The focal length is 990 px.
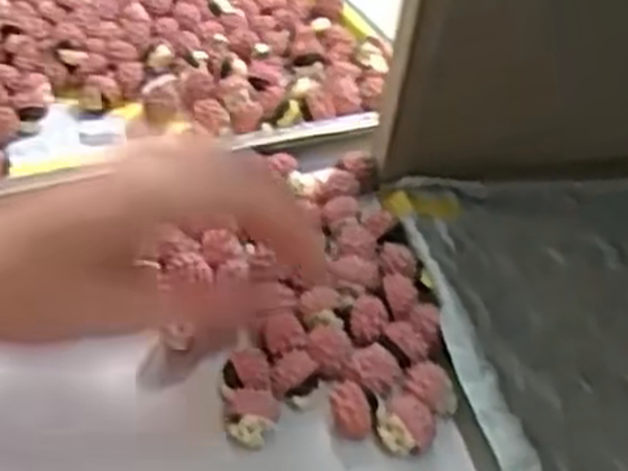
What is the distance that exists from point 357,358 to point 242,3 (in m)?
0.301

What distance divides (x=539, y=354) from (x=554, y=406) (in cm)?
2.9

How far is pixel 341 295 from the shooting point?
445 millimetres

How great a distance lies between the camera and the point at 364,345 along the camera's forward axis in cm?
42.5

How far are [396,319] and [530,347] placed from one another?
0.055 m

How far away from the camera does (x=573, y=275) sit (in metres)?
0.479

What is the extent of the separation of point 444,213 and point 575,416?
0.384 feet

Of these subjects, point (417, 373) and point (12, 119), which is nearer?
point (417, 373)

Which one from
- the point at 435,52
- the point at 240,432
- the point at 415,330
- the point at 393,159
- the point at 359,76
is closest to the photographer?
the point at 240,432

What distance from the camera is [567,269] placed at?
19.17 inches

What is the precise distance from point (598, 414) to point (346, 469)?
0.330 feet

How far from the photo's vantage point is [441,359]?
16.69 inches

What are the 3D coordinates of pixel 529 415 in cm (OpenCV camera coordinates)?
(8.0, 6.8, 39.5)

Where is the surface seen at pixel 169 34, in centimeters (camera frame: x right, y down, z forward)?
(-8.8, -12.3, 59.9)

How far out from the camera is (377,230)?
0.477 meters

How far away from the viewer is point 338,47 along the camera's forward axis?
1.988ft

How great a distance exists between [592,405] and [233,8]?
338mm

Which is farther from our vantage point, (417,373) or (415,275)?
(415,275)

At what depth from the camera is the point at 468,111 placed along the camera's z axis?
0.508m

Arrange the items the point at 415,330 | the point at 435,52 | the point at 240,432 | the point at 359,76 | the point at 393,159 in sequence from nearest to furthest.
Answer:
the point at 240,432
the point at 415,330
the point at 435,52
the point at 393,159
the point at 359,76

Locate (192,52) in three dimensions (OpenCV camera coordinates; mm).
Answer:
(-71, -108, 580)

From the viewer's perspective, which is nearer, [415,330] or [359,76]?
[415,330]

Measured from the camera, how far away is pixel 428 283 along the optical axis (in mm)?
456
